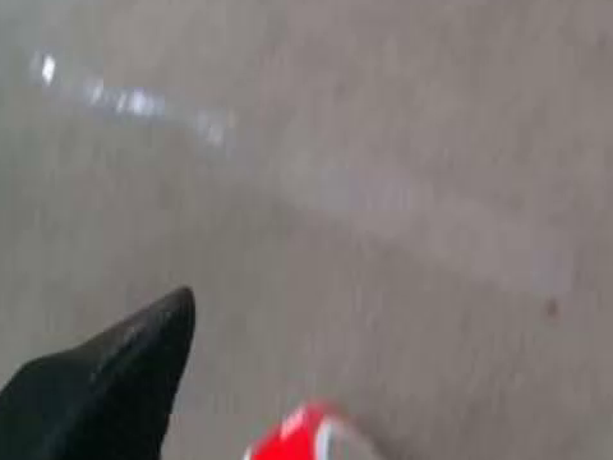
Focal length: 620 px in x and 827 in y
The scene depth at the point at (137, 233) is 42.0 cm.
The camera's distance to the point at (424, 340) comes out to 32.1 cm.
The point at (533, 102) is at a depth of 39.4 cm.
